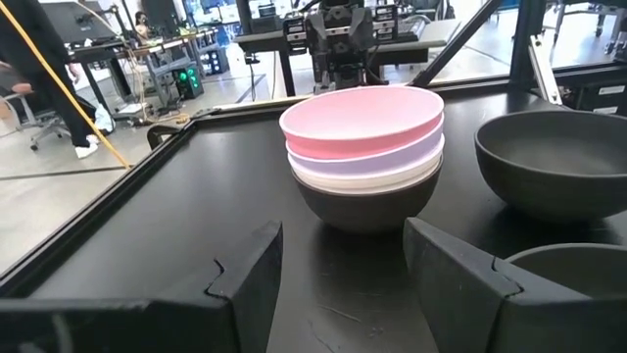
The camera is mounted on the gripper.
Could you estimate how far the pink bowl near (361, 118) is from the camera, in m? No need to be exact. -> 0.36 m.
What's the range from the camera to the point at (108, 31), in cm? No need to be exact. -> 359 cm.
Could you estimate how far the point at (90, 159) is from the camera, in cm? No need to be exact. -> 320 cm.
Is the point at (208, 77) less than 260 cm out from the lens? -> No.
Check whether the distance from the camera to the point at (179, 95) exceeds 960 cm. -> No.
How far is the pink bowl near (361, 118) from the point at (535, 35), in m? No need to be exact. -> 0.48 m.
